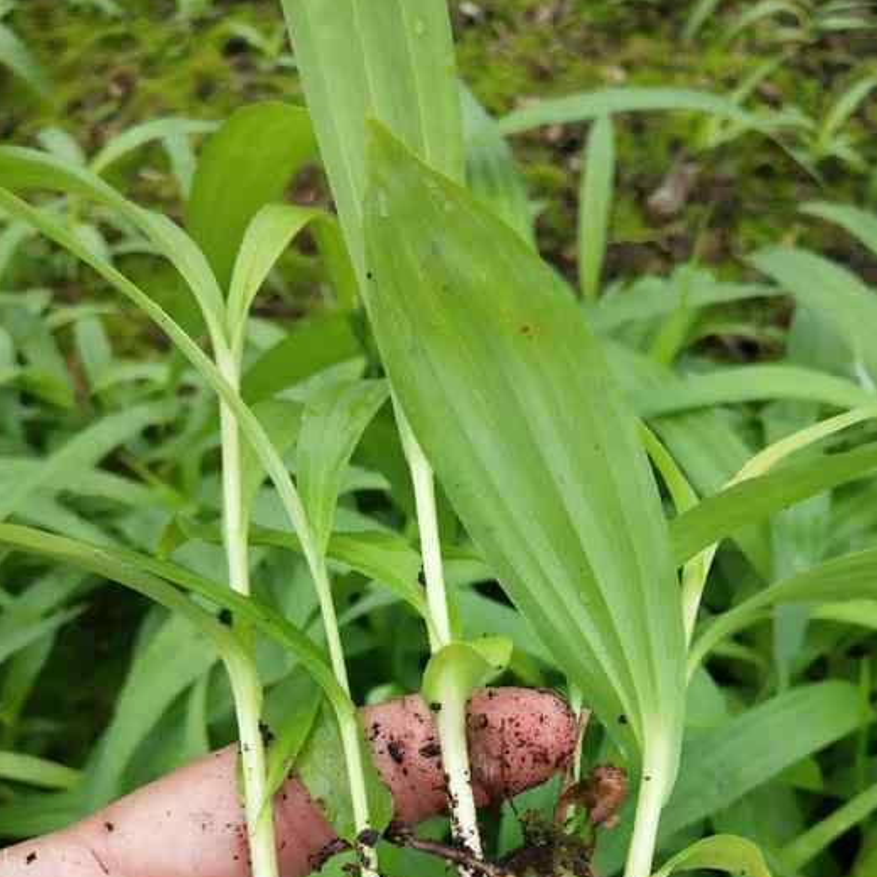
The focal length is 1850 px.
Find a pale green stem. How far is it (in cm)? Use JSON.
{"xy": [245, 668], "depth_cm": 25.2}
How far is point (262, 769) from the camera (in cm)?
25.2
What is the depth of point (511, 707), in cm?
26.1
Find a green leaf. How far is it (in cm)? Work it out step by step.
Location: (528, 442)
Opposite edges: (376, 129), (670, 776)
Apparent size = √((670 − 376)² + (776 − 129)²) = 711 px
True size ≈ 8.9 cm
Distance from the camera = focal length × true size ÷ apparent size = 1850 × 8.9 ÷ 711 = 23.2 cm
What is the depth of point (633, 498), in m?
0.233
